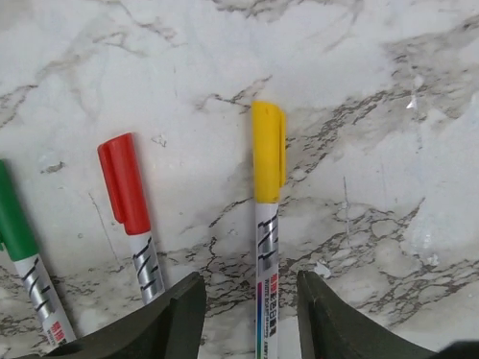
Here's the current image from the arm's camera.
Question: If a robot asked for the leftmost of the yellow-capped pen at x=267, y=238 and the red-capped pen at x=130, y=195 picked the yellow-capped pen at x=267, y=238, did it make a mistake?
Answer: Yes.

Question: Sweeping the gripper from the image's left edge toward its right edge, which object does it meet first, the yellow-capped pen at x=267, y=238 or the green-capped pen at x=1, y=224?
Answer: The green-capped pen.

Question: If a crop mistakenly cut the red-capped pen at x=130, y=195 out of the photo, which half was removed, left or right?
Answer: Left.

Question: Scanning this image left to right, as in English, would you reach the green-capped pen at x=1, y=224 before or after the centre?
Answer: Before.

